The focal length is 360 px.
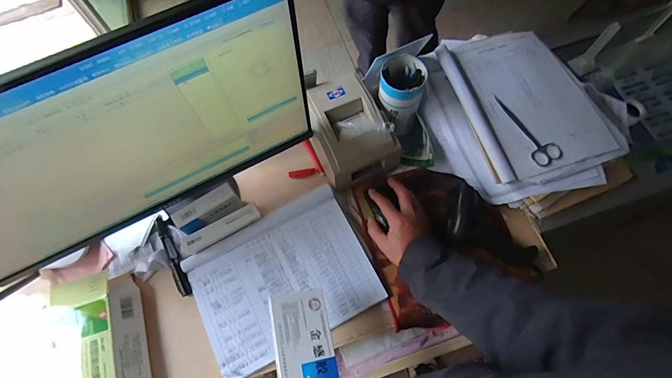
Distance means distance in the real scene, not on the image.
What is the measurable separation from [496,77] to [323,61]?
1424 mm

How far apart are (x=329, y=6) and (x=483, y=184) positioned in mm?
1757

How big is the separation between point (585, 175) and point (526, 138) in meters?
0.113

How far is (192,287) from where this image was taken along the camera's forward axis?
0.597m

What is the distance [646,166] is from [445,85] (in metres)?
0.841

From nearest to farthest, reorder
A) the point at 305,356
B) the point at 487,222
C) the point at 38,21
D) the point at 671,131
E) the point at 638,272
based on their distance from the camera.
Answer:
the point at 305,356 → the point at 487,222 → the point at 671,131 → the point at 638,272 → the point at 38,21

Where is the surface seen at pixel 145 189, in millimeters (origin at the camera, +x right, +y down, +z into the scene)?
(-281, 1, 526)

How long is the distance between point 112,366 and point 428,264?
486 mm

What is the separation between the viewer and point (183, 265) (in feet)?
1.984

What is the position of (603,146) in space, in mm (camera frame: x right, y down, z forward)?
(457, -73, 611)

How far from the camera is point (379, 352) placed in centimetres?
67.0

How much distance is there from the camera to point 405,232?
1.882ft

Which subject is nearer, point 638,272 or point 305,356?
point 305,356

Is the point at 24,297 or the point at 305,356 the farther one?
the point at 24,297

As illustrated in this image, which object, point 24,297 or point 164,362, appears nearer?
point 164,362

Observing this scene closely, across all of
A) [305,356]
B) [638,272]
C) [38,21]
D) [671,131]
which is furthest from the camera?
[38,21]

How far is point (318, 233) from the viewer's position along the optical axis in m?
0.622

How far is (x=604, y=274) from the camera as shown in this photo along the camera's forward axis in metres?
1.728

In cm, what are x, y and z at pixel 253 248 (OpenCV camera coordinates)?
(-14.3, 10.3, 61.7)

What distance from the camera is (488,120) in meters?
0.623

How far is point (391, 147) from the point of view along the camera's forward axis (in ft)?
2.001

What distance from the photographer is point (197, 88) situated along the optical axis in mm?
402

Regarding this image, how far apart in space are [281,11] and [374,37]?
1184 mm
